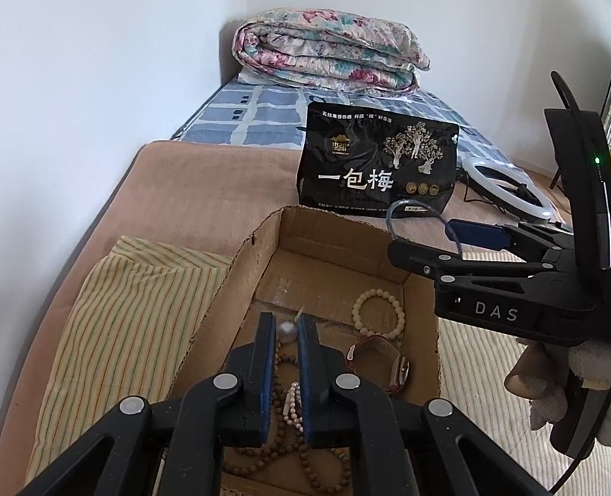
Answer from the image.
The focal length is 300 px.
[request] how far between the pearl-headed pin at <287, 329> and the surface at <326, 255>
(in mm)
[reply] 105mm.
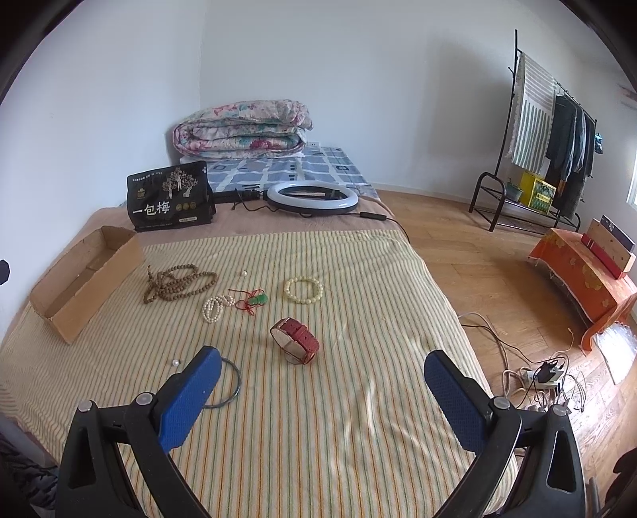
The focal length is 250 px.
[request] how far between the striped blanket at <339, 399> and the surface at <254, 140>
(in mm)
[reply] 1255mm.
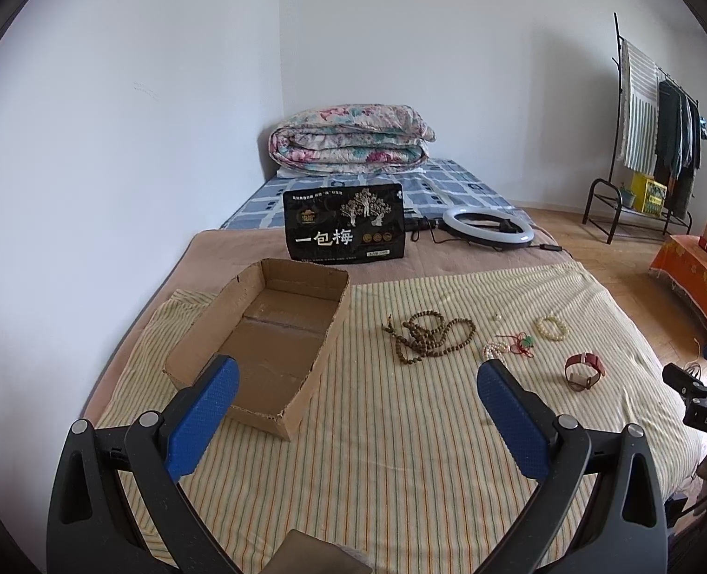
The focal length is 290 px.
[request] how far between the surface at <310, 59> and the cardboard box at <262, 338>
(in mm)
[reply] 1639mm.
